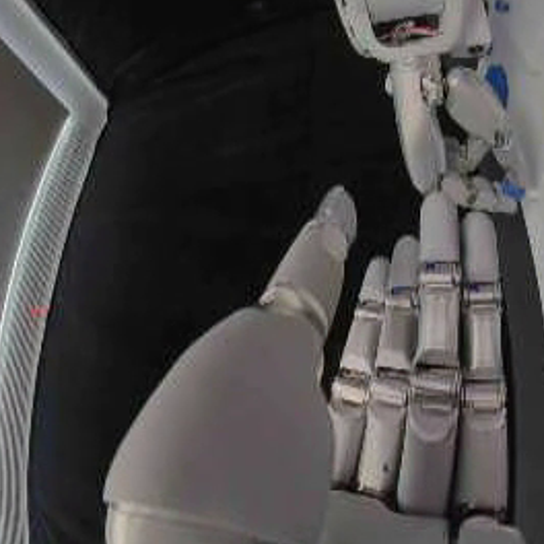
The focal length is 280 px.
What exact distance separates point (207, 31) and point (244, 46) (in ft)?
0.91

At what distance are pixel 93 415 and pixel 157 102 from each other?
1.34 meters

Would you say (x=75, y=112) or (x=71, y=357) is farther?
(x=75, y=112)

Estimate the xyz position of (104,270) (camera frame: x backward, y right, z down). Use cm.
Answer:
(-112.3, -73.6, -2.5)

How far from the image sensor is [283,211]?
87.4cm

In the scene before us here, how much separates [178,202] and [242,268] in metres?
0.41

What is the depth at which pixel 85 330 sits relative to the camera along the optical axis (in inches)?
41.24

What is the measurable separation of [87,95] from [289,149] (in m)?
1.69

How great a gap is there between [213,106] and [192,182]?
366 millimetres

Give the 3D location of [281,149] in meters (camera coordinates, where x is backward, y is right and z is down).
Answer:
(-0.972, 0.029, -0.348)

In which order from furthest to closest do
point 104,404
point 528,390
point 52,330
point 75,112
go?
point 75,112 → point 52,330 → point 104,404 → point 528,390

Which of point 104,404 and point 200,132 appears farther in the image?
point 200,132

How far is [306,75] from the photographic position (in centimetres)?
108.2

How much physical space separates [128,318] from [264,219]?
57.4cm

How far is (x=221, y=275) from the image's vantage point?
0.87m

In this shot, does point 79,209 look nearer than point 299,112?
No

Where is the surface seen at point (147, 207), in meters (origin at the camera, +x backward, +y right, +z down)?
(-1.144, -0.531, -0.232)

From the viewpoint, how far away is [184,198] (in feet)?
3.50

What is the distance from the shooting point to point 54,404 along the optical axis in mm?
998

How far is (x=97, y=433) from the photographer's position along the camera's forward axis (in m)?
0.85

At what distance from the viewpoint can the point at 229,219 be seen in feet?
3.09

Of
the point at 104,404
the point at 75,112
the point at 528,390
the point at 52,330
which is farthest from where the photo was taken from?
the point at 75,112

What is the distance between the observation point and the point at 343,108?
0.94 meters
